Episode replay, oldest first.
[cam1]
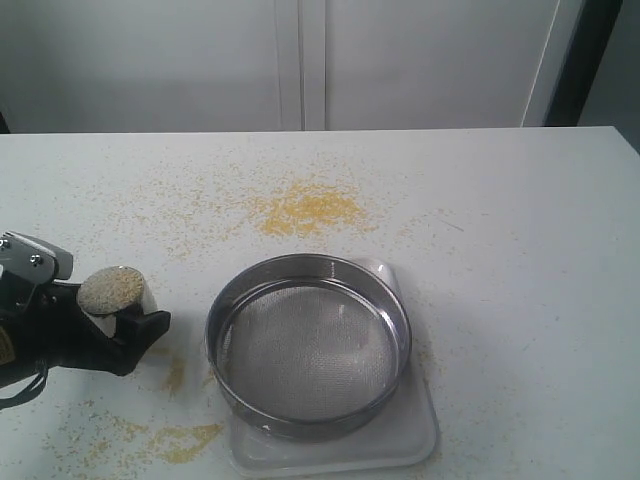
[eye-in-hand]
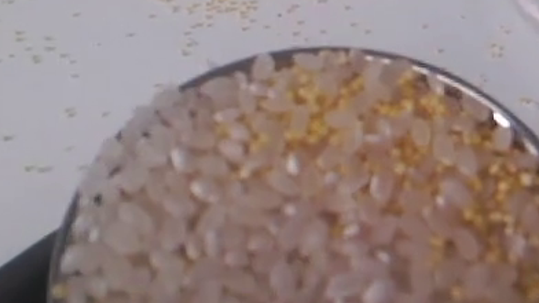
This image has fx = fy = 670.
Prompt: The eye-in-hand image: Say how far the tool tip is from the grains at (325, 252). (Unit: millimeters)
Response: 39

